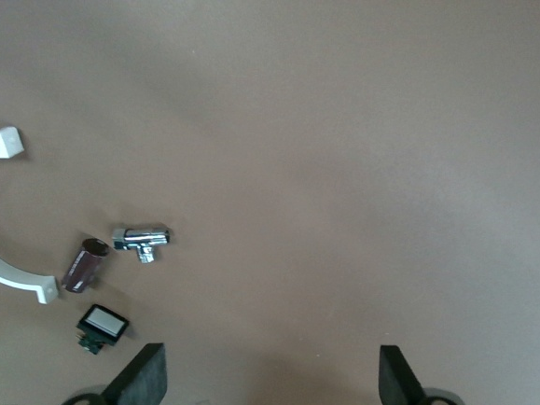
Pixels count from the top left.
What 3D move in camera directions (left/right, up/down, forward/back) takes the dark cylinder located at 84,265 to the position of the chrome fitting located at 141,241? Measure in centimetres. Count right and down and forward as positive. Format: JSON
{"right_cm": 6.6, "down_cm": -2.7, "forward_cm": -0.4}
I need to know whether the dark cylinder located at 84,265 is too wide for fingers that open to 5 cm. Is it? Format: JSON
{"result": false}
